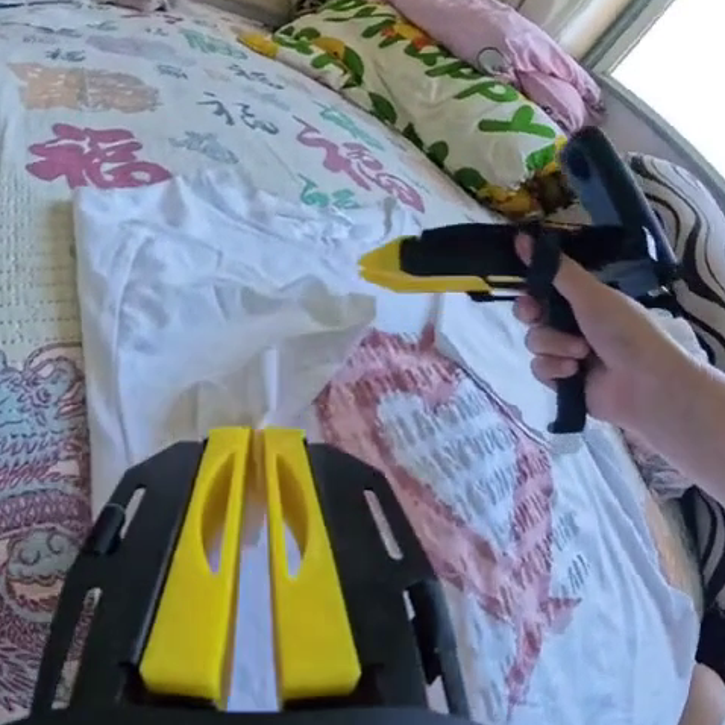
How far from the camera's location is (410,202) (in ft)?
1.751

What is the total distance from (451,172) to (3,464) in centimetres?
91.4

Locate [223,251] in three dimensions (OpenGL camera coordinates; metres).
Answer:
(-0.086, 0.074, -0.260)

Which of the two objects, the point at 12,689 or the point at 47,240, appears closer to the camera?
the point at 12,689

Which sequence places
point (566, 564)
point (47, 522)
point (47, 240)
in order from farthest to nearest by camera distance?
point (566, 564)
point (47, 240)
point (47, 522)

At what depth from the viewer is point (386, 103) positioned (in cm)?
86.9

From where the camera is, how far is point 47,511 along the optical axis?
0.114 m

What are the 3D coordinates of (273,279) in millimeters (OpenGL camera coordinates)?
(-55, 54, -269)

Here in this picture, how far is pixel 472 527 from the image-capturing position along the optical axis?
238 millimetres

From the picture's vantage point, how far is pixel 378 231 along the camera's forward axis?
408 mm

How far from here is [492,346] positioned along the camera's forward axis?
1.324 feet

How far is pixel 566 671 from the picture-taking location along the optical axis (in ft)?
0.715

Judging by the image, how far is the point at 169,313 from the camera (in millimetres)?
203

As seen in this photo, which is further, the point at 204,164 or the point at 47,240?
the point at 204,164

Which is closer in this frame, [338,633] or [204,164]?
[338,633]

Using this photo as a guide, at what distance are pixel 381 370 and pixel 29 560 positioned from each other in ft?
0.725

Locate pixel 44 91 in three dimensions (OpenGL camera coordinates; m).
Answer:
(-0.272, 0.271, -0.279)

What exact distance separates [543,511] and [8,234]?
394 mm

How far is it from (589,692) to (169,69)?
774mm

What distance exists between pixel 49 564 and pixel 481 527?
228mm

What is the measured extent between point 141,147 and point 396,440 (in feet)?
0.977

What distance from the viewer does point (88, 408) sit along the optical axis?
14.7 centimetres

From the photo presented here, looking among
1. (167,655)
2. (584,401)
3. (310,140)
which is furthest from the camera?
(310,140)
